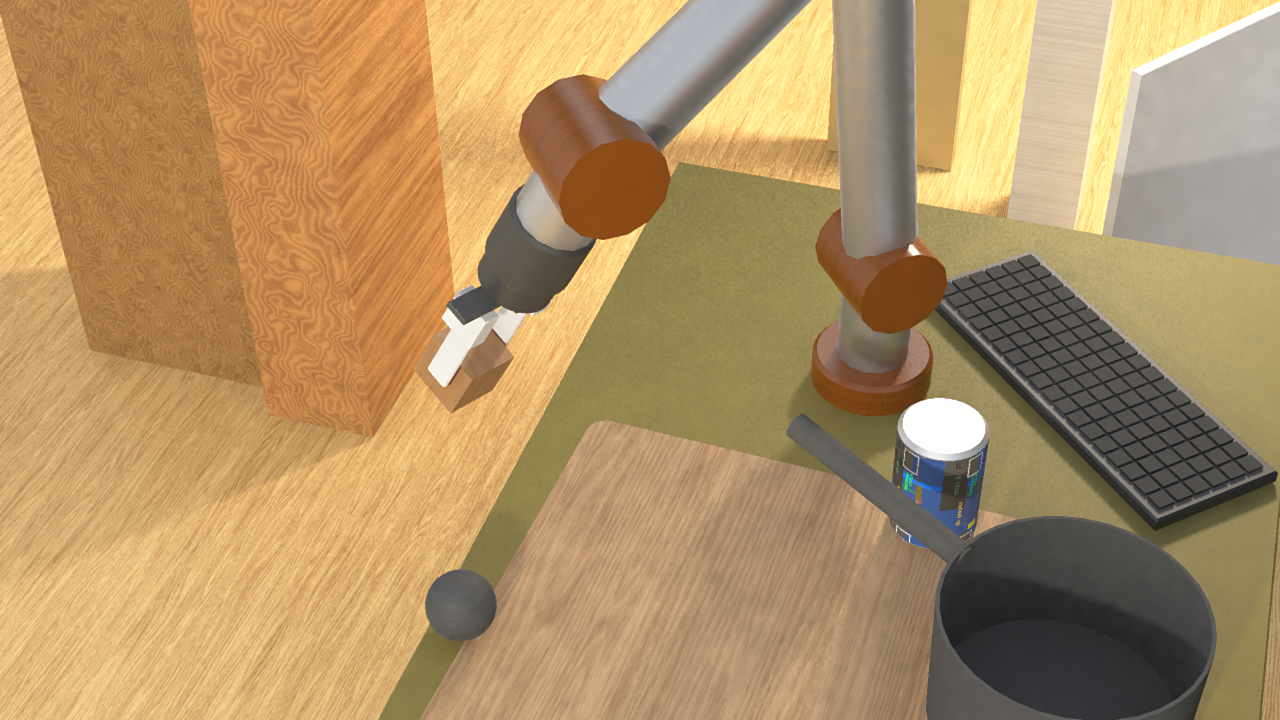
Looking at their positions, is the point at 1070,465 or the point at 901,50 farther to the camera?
the point at 1070,465

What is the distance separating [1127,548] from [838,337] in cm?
37.3

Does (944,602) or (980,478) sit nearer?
(944,602)

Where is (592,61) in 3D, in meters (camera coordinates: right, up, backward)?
(-0.089, 0.559, -3.511)

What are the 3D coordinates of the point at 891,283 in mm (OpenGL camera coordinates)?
(214, 65, -1597)

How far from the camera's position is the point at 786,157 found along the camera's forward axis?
10.699ft

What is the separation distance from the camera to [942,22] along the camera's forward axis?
3044mm

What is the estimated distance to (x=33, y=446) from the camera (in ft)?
8.93

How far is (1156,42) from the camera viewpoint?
3536 millimetres

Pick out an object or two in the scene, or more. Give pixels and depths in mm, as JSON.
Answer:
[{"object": "ball", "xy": [460, 605], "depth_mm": 1457}, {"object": "keyboard", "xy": [1101, 391], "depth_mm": 1686}]

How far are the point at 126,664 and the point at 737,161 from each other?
1395mm

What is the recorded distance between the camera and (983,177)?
320.7cm

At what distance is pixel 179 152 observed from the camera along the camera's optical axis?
100.73 inches

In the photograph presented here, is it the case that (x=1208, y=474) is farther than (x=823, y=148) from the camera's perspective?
No

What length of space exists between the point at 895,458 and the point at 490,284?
368mm

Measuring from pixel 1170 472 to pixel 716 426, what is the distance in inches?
15.58

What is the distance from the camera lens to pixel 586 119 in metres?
1.31

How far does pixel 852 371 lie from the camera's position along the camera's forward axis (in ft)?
5.53
